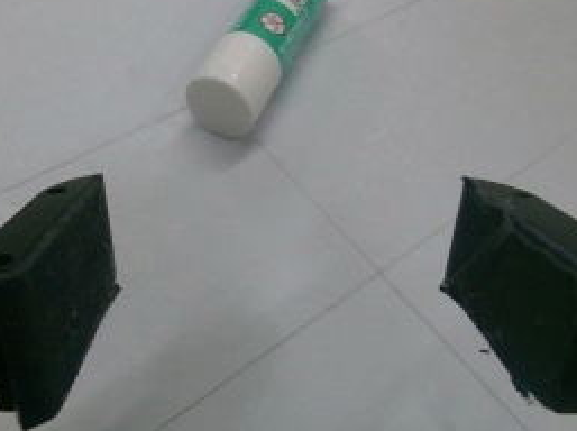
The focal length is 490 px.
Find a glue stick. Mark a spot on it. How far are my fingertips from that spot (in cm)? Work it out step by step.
Where the fingertips would meet: at (270, 232), depth: about 10.8 cm
Glue stick: at (230, 88), depth: about 15.7 cm
Ahead = object depth - fingertip depth = 15.7 - 10.8 = 4.9 cm
Right of the fingertips: about -1.1 cm
Down from the fingertips: about -4.9 cm
Straight-line distance = sqrt(ahead^2 + right^2 + down^2) = sqrt(4.9^2 + (-1.1)^2 + (-4.9)^2) = 7.0 cm
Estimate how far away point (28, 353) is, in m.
0.075
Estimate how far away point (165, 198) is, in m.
0.162
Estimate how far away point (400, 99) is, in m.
0.189
